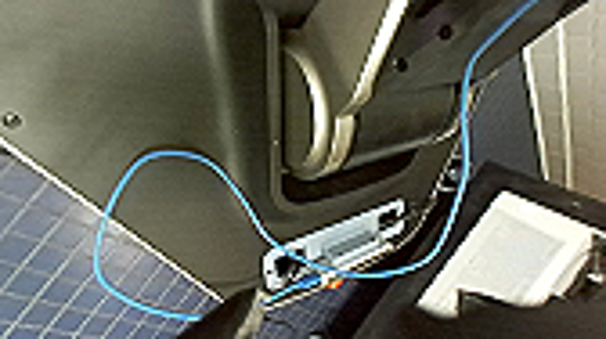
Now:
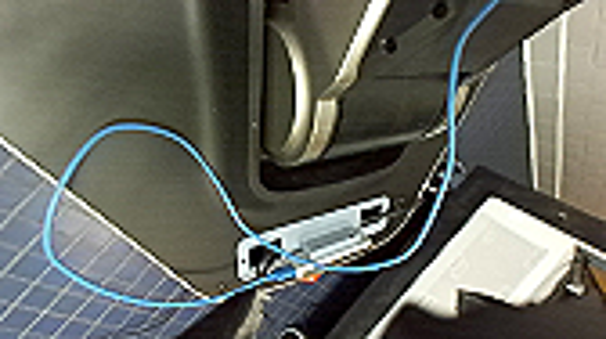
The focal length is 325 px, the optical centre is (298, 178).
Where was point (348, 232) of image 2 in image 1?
[366, 237]
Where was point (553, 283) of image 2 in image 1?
[574, 272]
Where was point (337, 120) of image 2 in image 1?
[354, 134]
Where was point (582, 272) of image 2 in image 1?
[601, 260]
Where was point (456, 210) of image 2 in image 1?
[470, 207]
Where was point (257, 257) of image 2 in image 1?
[284, 267]
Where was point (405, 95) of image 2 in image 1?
[415, 104]
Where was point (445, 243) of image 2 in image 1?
[461, 240]
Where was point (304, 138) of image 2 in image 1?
[325, 152]
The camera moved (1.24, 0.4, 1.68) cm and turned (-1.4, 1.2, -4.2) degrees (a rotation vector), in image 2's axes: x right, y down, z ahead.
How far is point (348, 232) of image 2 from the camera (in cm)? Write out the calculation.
Match in image 1: (366, 237)
Lens distortion: small
With the camera's turn undone = (366, 237) rotated by (1.4, -1.2, 4.2) degrees = (354, 233)
Shift in x = 354 − 348 = 6 px, too small to triangulate
Depth ≈ 39.8 cm
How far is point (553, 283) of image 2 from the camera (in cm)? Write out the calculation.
Match in image 1: (574, 272)
Lens distortion: small
With the camera's turn undone = (574, 272) rotated by (1.4, -1.2, 4.2) degrees = (553, 281)
Shift in y = 281 − 283 = -2 px, too small to triangulate
Depth ≈ 82.5 cm
